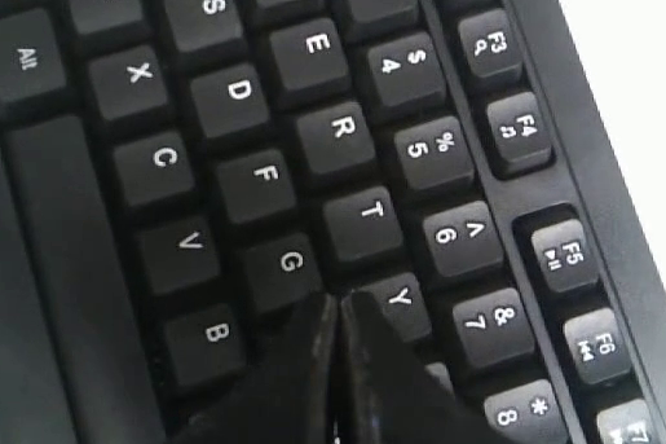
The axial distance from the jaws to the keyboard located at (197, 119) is 30mm.
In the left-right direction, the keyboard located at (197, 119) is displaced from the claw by 29mm to the left.
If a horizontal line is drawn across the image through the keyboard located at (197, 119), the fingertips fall below it.
